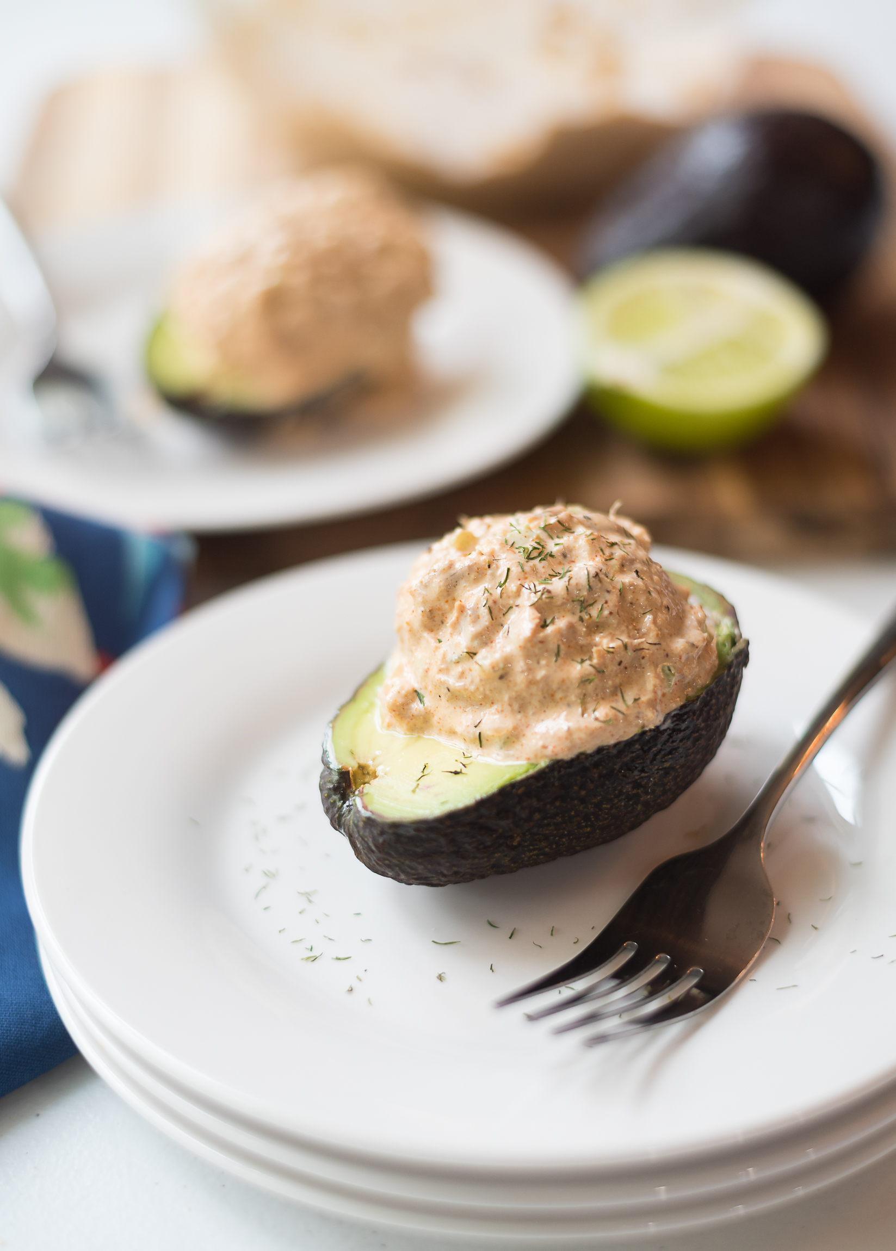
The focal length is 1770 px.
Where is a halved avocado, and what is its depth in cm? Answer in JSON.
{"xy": [523, 799], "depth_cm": 39.6}
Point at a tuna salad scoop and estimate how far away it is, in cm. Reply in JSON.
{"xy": [542, 637], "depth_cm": 40.5}
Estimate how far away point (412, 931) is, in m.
0.412
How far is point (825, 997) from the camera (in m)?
0.383
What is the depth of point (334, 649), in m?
0.503
